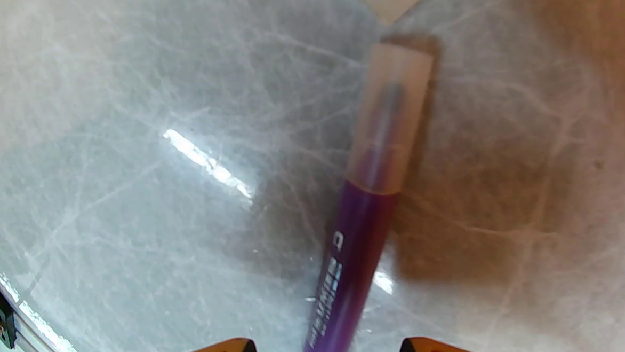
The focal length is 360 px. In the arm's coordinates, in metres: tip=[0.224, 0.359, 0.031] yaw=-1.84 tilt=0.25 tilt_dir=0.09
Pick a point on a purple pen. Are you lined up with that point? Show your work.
Purple pen: at (359, 235)
Where the gripper would land: (331, 315)
Gap right in the image ≈ 0.007 m
Gap up in the image ≈ 0.028 m
Image right, in the arm's axes = (cos(yaw), sin(yaw)) = (cos(-1.84), sin(-1.84)) = (-0.266, -0.964)
Image up, in the arm's axes = (-sin(yaw), cos(yaw)) = (0.964, -0.266)
Move = gap right × image right + gap up × image up = 0.007 × (-0.266, -0.964) + 0.028 × (0.964, -0.266) = (0.025, -0.014) m
Target = tip + move = (0.224, 0.359) + (0.025, -0.014) = (0.249, 0.345) m
Length of the move = √(0.025² + (-0.014)²) = 0.029 m
Lined up (within 0.02 m)? 0.029 ≥ 0.02, so no
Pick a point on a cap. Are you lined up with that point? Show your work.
Cap: at (393, 113)
Where the gripper would land: (331, 315)
Gap right in the image ≈ 0.015 m
Gap up in the image ≈ 0.061 m
Image right, in the arm's axes = (cos(yaw), sin(yaw)) = (cos(-1.84), sin(-1.84)) = (-0.266, -0.964)
Image up, in the arm's axes = (-sin(yaw), cos(yaw)) = (0.964, -0.266)
Move = gap right × image right + gap up × image up = 0.015 × (-0.266, -0.964) + 0.061 × (0.964, -0.266) = (0.055, -0.031) m
Target = tip + move = (0.224, 0.359) + (0.055, -0.031) = (0.279, 0.328) m
Length of the move = √(0.055² + (-0.031)²) = 0.063 m
Lined up (within 0.02 m)? 0.063 ≥ 0.02, so no
